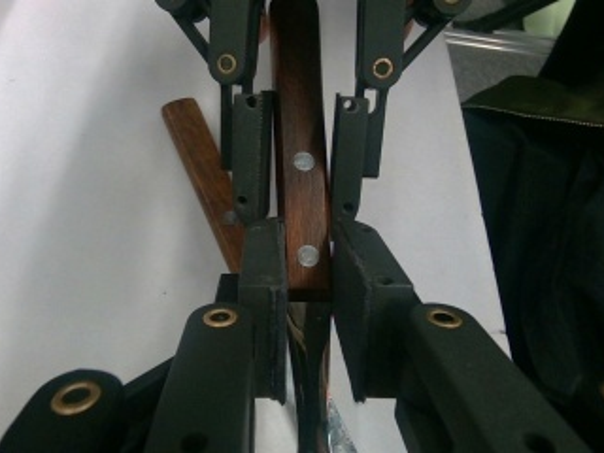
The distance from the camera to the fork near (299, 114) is 10.2 cm.
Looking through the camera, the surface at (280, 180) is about 10.1 cm away.
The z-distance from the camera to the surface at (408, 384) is 7.3 cm.
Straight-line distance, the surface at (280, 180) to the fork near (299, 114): 1.7 cm.
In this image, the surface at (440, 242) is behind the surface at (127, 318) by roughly 3.5 cm.
